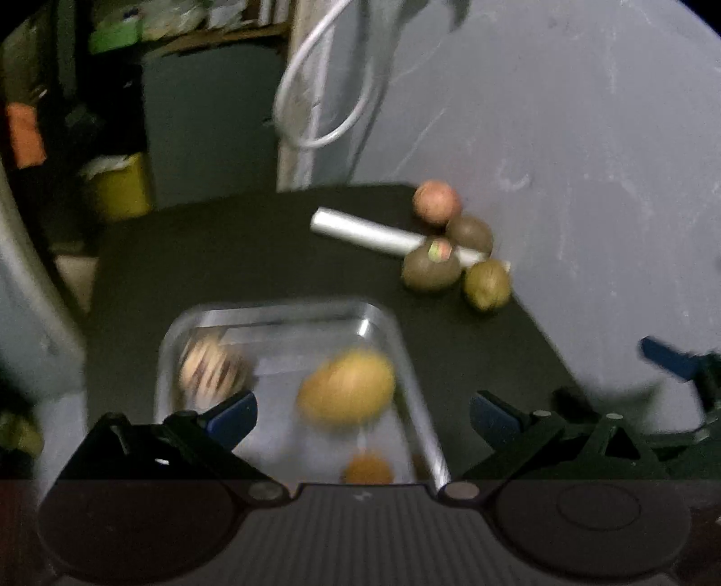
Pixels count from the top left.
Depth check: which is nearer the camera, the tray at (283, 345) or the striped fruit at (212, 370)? the striped fruit
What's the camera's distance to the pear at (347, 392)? 21.5 centimetres
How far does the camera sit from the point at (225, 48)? 62.5 centimetres
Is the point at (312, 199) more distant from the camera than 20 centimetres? yep
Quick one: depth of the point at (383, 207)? 41.4 centimetres
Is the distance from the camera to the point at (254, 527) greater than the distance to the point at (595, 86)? nope
